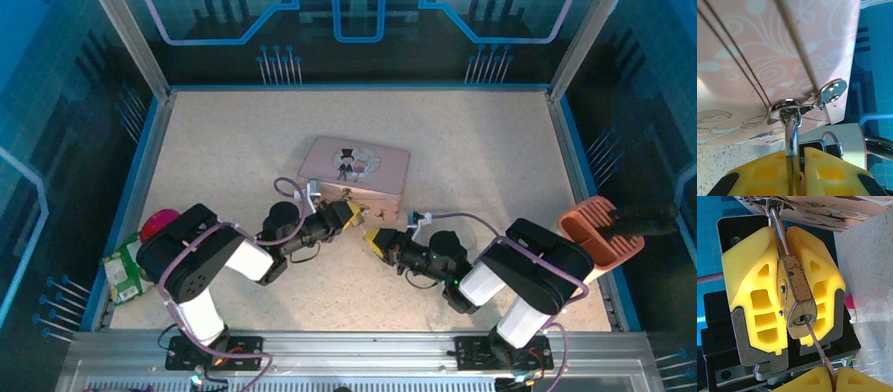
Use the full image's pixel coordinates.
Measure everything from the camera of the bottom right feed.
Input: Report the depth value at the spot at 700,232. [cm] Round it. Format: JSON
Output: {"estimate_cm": 76}
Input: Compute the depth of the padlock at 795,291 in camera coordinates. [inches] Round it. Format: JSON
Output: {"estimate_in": 4}
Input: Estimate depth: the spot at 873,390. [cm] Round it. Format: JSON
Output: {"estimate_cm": 7}
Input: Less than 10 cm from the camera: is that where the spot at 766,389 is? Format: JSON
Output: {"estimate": false}
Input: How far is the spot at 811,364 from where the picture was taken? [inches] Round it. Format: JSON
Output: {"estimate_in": 6}
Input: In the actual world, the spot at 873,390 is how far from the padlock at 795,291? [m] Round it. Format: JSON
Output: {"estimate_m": 0.05}
